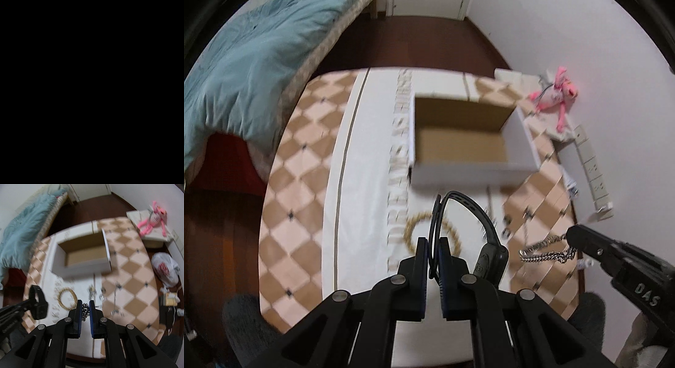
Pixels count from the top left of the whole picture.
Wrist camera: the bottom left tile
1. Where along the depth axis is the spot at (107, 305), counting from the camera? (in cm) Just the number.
23.6
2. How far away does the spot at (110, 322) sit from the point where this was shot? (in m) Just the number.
0.070
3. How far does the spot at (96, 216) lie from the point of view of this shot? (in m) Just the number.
1.157
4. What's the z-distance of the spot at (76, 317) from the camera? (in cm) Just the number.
7.9
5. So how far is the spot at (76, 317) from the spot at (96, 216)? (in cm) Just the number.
147.4
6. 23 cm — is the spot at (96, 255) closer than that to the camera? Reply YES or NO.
NO
